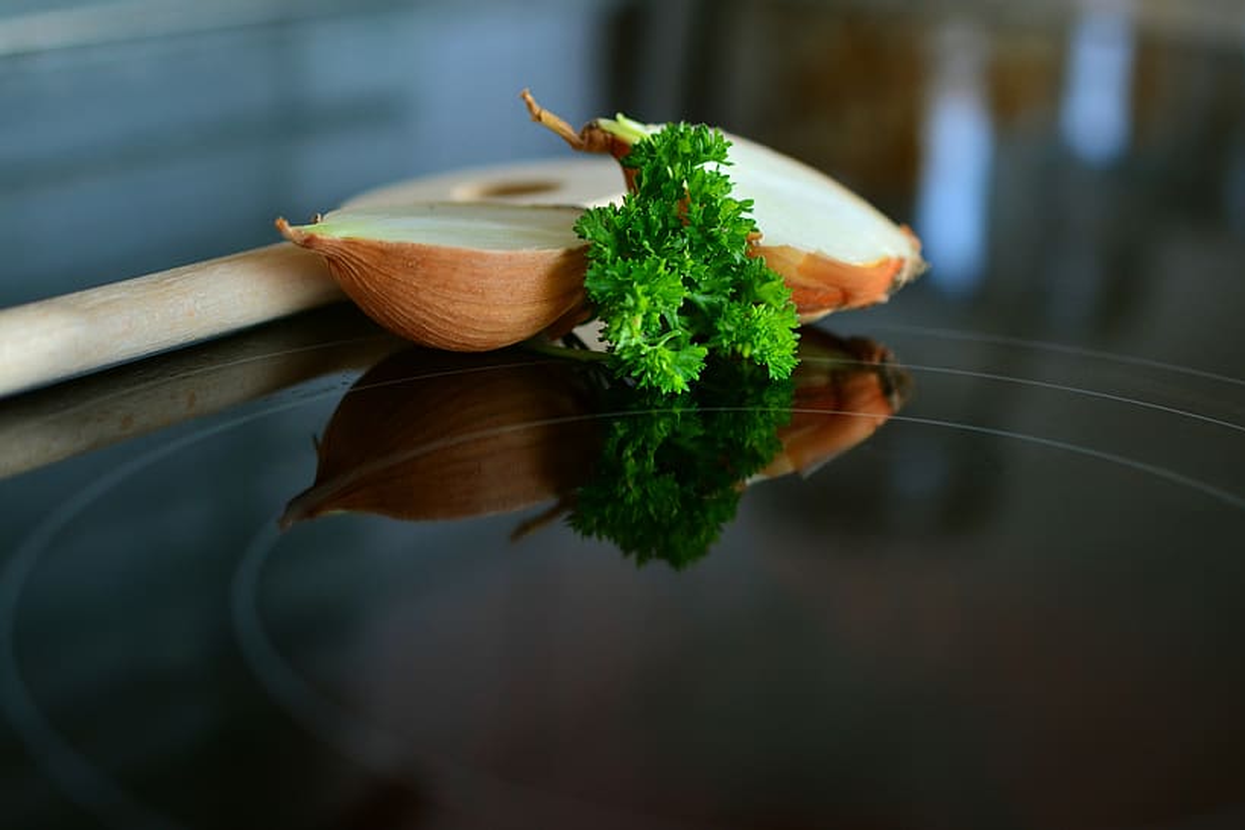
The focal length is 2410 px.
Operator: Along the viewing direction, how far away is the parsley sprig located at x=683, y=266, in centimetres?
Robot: roughly 43.1 centimetres
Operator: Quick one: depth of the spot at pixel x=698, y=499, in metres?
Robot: roughly 0.398 metres
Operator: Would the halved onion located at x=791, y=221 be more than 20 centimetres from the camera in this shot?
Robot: yes
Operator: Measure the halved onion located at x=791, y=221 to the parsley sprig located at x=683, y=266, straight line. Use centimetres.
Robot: roughly 3.7 centimetres
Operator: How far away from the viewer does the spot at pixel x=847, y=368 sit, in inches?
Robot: roughly 18.1 inches
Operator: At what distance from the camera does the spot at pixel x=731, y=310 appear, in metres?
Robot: roughly 0.437 metres
